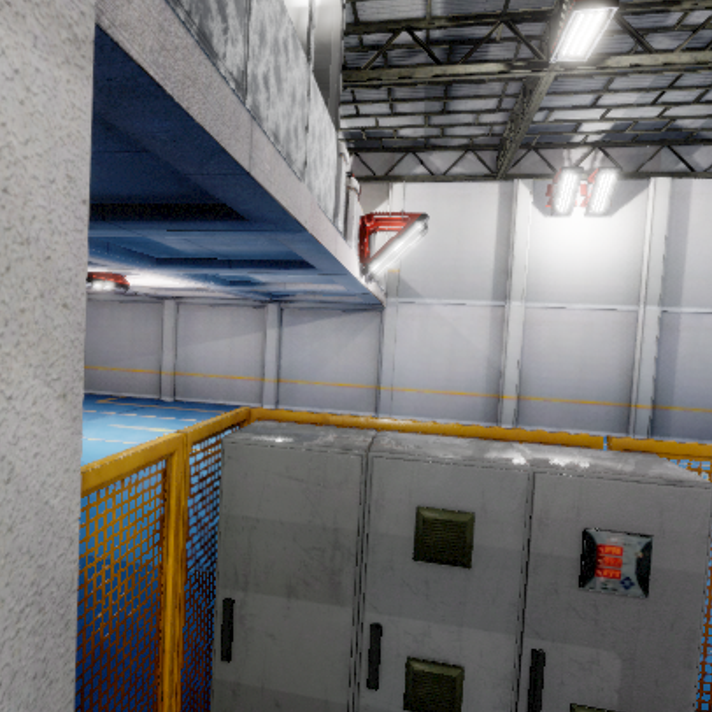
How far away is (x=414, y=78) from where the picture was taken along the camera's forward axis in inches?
460

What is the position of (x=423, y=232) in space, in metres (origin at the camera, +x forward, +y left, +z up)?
(11.96, -1.31, 2.55)

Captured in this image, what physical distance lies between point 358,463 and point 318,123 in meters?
4.84

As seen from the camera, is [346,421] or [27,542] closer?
[27,542]

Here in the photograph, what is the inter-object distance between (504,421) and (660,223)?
7.55m

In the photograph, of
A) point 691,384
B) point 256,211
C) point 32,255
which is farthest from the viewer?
point 691,384

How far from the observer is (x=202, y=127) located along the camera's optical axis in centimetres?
296

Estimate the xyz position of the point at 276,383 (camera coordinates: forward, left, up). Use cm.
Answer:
(1996, 298, -99)

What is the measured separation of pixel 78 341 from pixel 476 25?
41.0 feet

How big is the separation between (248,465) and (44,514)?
52.0 inches

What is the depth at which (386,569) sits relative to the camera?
253 cm

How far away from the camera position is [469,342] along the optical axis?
19.2 meters

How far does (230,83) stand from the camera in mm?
3457

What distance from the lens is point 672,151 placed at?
1847cm

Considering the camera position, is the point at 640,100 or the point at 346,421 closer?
the point at 346,421

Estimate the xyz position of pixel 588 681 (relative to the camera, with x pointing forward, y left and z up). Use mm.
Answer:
(2453, -949, -1361)

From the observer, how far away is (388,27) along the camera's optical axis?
11.7m

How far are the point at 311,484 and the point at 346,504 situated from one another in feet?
0.59

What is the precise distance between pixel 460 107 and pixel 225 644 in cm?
1616

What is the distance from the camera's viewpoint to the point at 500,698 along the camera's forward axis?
249cm

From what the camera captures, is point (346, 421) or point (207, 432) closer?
point (207, 432)

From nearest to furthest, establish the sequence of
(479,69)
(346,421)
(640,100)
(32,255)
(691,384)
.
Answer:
1. (32,255)
2. (346,421)
3. (479,69)
4. (640,100)
5. (691,384)

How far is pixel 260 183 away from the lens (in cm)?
408
